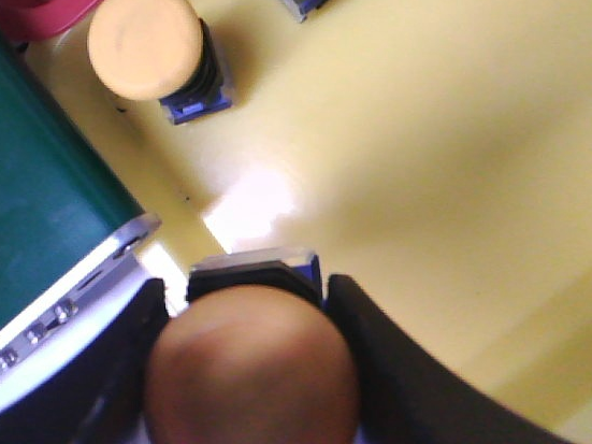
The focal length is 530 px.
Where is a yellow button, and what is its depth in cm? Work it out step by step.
Pixel: (146, 32)
Endpoints: (88, 41), (202, 41)
Apparent span = 202 - 88 = 114 px
Actual span: about 3.9 cm
Distance from the camera = focal length * actual span / apparent span = 530 * 3.9 / 114 = 18.1 cm
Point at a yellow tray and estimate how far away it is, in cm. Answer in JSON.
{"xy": [406, 137], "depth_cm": 23.4}
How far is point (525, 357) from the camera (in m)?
0.222
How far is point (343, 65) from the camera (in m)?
0.240
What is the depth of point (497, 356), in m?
0.225
